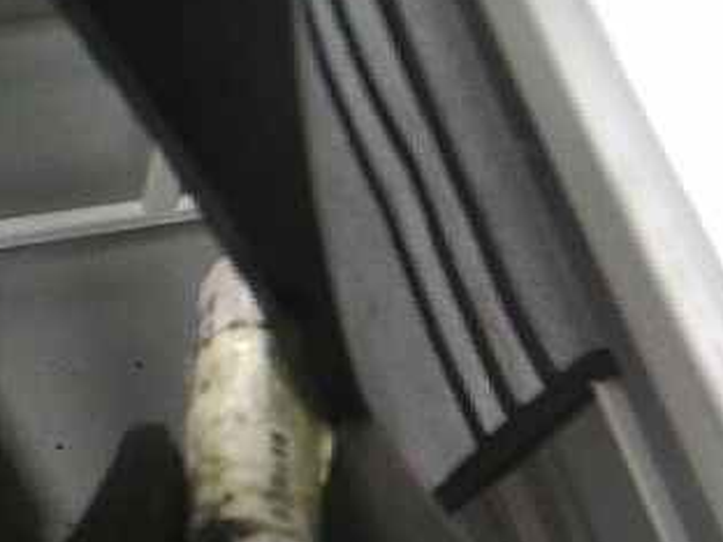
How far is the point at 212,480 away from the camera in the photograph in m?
0.104

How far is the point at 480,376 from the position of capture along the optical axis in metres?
0.537

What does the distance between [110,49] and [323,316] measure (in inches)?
1.51

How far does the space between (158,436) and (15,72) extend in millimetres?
1233

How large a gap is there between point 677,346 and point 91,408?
0.867 metres

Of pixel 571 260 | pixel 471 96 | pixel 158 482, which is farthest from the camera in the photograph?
pixel 471 96

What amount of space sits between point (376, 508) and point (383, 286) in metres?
0.524

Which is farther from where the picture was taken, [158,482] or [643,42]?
[643,42]

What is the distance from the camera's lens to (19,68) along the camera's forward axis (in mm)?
1262

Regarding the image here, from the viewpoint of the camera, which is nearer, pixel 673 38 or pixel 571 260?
pixel 673 38

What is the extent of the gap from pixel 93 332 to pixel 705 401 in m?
0.903

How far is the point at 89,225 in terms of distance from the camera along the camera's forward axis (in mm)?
1184

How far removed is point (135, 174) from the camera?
123.4 cm

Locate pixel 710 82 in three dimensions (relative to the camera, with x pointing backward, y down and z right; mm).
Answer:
(-351, -57, 105)

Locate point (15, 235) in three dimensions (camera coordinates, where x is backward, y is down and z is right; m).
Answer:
(-1.159, -0.037, -0.361)

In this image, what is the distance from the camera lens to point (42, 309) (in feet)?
3.819

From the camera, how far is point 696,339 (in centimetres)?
34.3

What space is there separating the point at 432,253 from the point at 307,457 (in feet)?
1.489

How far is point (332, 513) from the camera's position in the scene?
0.099 meters

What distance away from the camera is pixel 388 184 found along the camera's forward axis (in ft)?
1.951

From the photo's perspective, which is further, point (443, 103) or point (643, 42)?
point (443, 103)

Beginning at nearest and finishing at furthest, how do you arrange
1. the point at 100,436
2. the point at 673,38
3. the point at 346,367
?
the point at 346,367 → the point at 673,38 → the point at 100,436

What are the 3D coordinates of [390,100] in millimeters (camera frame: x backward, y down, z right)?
(-577, -87, 15)
